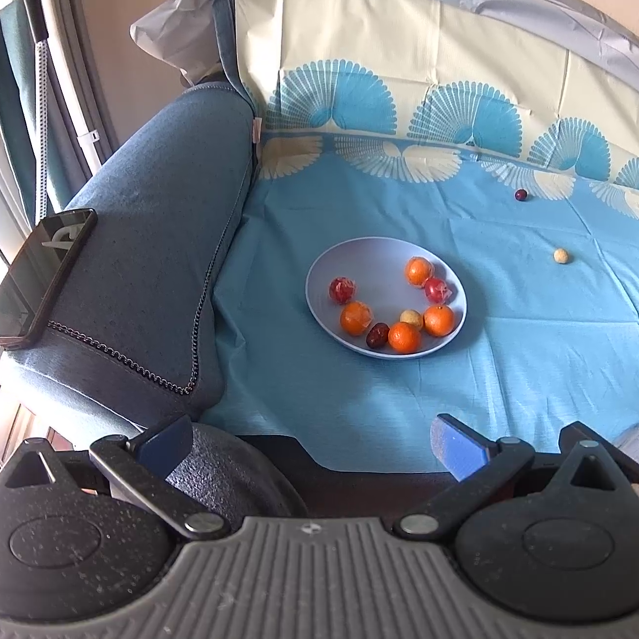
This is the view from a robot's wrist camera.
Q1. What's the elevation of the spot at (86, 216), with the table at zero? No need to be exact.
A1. Its height is 7 in.

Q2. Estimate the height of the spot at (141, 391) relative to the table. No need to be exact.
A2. It's 4 in up.

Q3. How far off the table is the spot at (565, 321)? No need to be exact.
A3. It's 0 in up.

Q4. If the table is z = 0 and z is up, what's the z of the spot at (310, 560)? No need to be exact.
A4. Its height is 11 in.

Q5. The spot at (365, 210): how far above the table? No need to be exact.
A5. Its height is 0 in.

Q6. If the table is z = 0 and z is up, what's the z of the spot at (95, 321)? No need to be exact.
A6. It's 6 in up.

